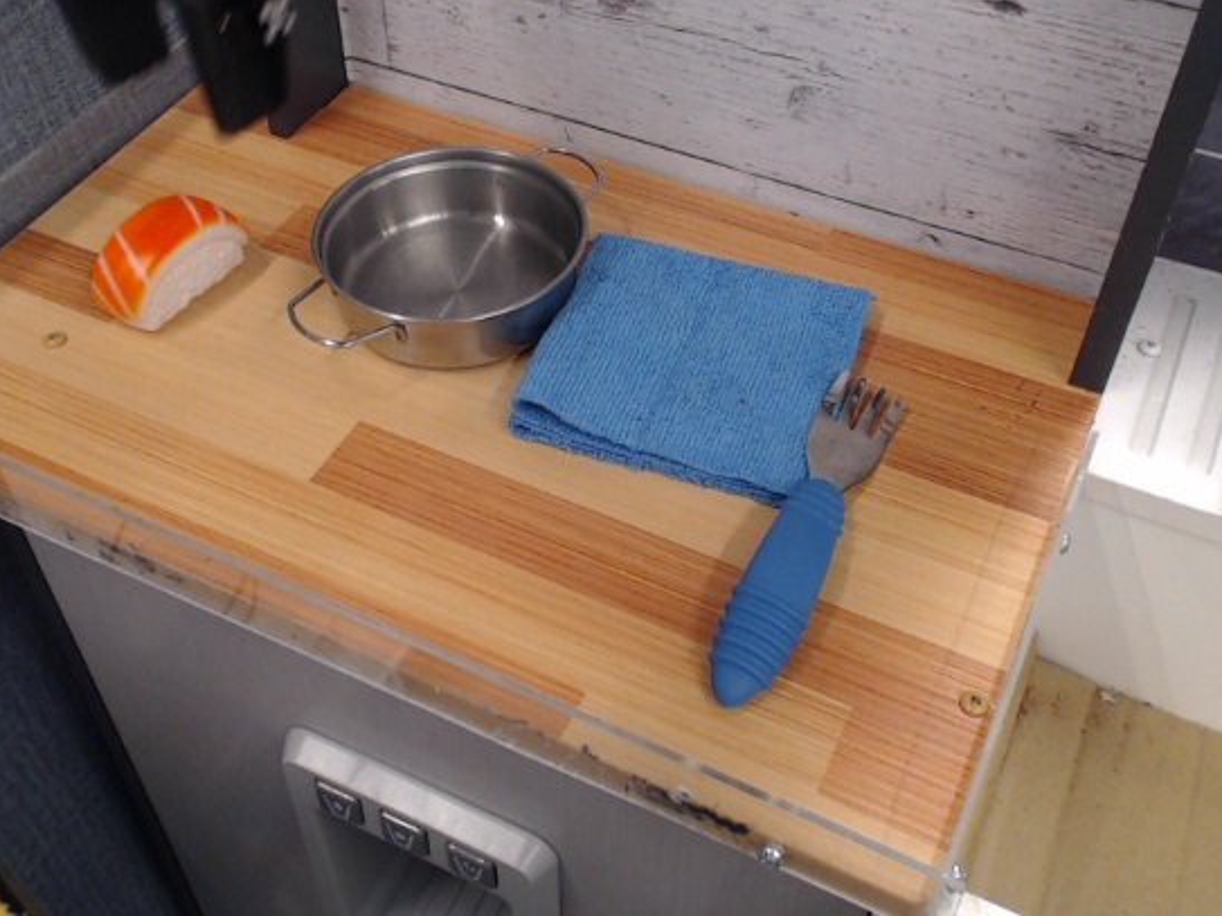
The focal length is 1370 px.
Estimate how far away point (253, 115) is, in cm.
42.1
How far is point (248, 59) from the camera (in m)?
0.41
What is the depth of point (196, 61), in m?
0.40
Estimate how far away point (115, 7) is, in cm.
43.4
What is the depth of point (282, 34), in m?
0.41
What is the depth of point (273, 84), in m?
0.42
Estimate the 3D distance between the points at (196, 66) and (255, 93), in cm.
2.3
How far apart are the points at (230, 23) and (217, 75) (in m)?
0.02
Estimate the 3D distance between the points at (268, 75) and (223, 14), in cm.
3.7
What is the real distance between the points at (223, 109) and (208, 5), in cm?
3.6
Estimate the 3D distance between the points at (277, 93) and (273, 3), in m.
0.04
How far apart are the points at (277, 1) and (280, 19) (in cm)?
0.5
